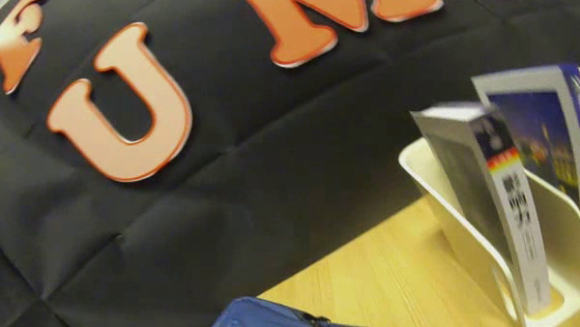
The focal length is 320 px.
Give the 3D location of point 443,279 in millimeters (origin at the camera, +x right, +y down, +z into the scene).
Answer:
(220, 179, 372)

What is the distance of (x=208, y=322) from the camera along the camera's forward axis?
65.4 centimetres

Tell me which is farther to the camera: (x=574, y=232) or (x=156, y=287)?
(x=156, y=287)

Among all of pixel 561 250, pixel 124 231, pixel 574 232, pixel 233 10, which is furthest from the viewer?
pixel 124 231

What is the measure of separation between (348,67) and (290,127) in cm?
16.4

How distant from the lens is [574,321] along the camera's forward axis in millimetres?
170

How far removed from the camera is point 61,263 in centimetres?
53.7

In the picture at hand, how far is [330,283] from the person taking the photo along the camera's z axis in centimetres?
54.2

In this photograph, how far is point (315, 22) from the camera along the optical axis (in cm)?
50.5

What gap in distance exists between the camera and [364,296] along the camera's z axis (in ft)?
1.457

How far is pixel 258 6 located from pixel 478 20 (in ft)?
1.456

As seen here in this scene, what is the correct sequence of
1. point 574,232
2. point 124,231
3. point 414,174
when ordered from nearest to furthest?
point 574,232 → point 414,174 → point 124,231

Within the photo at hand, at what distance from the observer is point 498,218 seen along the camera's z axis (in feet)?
0.737

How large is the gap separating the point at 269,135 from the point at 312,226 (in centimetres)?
23.2

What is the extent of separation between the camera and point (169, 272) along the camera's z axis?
63.2cm

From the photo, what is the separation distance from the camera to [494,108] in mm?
197

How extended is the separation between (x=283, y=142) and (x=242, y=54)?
0.661 ft

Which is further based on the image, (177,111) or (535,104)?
(177,111)

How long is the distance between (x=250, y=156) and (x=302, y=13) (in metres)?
0.317

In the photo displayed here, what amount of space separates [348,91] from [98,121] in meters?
0.492

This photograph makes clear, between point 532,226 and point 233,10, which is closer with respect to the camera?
point 532,226

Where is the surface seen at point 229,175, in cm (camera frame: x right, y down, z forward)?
(-11.6, 2.3, 59.0)

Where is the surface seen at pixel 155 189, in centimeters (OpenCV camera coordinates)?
(-27.7, 4.6, 59.5)
